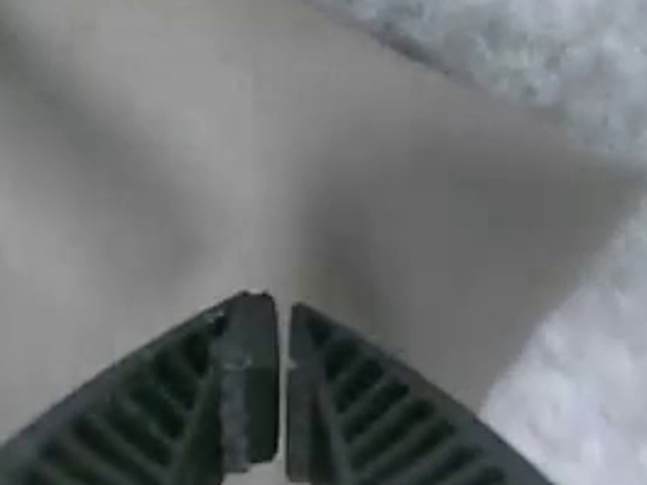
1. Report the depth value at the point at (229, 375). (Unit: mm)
118 mm
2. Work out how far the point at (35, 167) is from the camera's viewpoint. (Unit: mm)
150 mm
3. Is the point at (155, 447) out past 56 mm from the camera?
Yes
